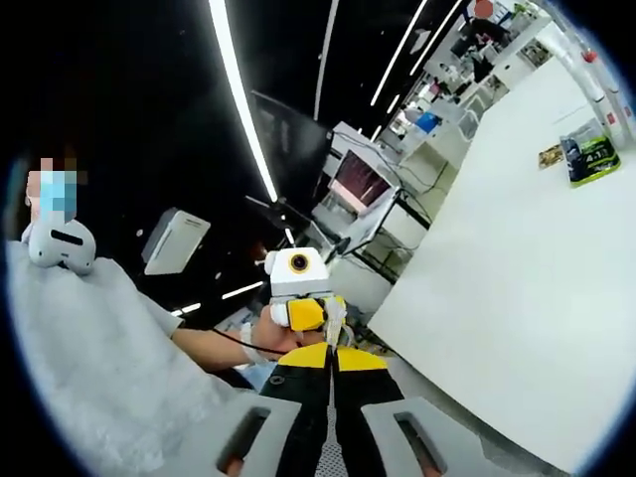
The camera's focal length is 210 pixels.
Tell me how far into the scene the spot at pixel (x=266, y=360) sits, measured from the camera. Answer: It's roughly 0.292 m from the lens.
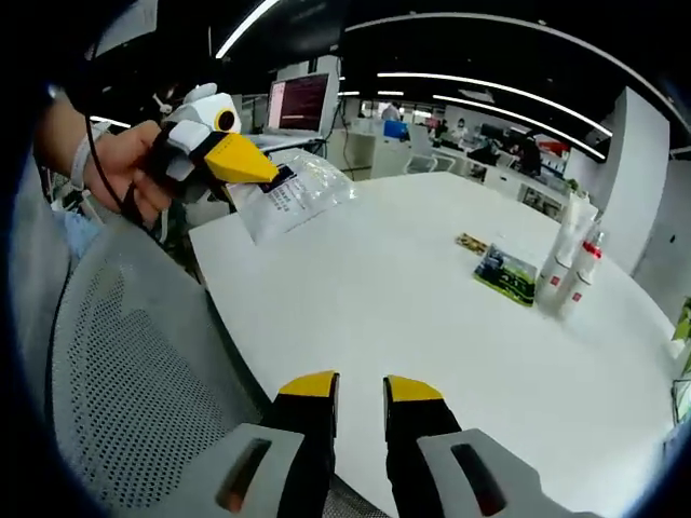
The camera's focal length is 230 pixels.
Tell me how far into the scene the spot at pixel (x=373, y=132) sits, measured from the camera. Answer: It's roughly 2.744 m from the lens.
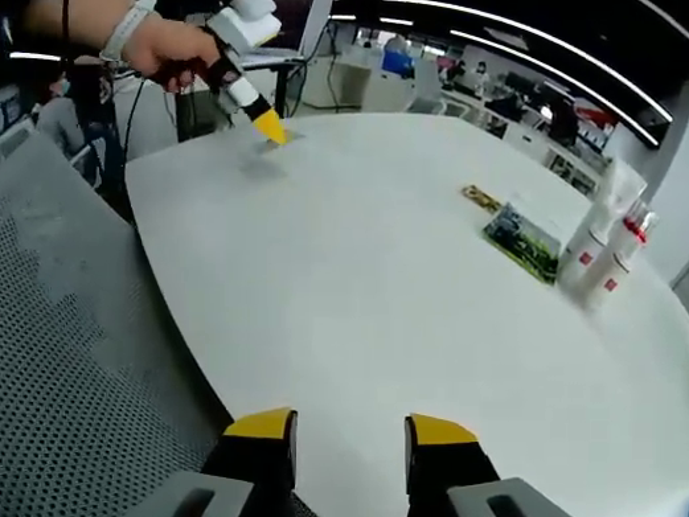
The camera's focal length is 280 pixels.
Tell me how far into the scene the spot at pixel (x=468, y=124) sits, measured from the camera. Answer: It's roughly 0.943 m from the lens.
